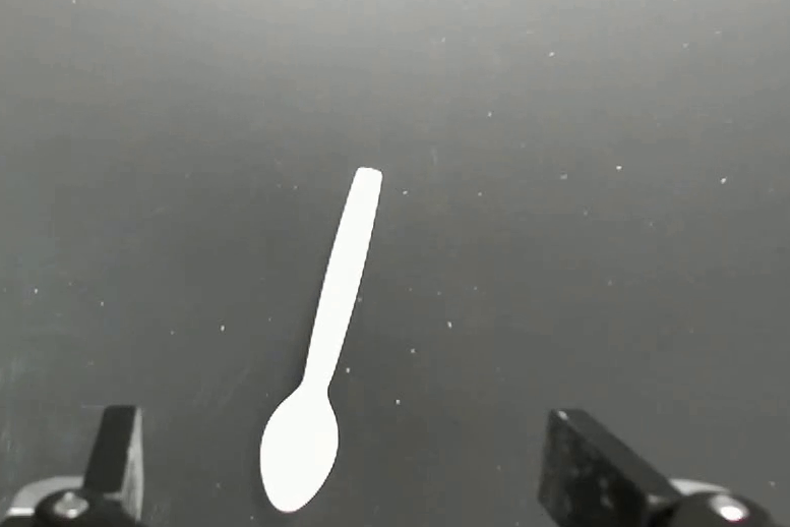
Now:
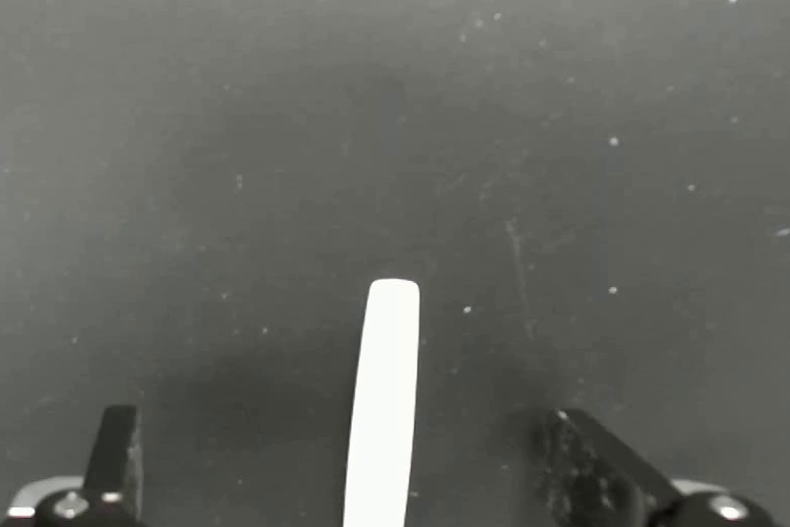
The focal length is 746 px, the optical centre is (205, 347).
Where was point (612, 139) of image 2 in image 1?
[489, 114]
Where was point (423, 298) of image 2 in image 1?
[382, 184]
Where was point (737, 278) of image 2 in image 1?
[541, 199]
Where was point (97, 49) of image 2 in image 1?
[238, 15]
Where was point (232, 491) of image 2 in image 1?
[256, 285]
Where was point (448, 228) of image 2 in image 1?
[402, 147]
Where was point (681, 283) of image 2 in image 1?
[513, 197]
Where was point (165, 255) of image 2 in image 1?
[249, 135]
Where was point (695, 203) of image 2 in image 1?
[525, 155]
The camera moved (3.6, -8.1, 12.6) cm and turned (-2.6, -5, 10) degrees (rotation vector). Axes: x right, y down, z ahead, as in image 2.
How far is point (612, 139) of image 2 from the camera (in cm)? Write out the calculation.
Match in image 1: (489, 114)
Lens distortion: small
Without the rotation = (489, 114) rotated by (2.6, 5, -10) degrees = (521, 13)
Disparity in y = 13 - 139 = -126 px
Pixels from centre = 13 - 347 = -334 px
Depth = (focal length * move down - pixels from centre * move ahead) / disparity = (746 * (-8.1) - (-334) * 12.6) / (-126) = (-6042.6 - (-4208.4)) / (-126) = -1834.2 / (-126) = 14.6 cm
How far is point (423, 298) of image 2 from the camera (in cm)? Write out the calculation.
Match in image 1: (382, 184)
Lens distortion: small
Without the rotation = (382, 184) rotated by (2.6, 5, -10) degrees = (419, 109)
Disparity in y = 109 - 298 = -189 px
Pixels from centre = 109 - 347 = -238 px
Depth = (focal length * move down - pixels from centre * move ahead) / disparity = (746 * (-8.1) - (-238) * 12.6) / (-189) = (-6042.6 - (-2998.8)) / (-189) = -3043.8 / (-189) = 16.1 cm
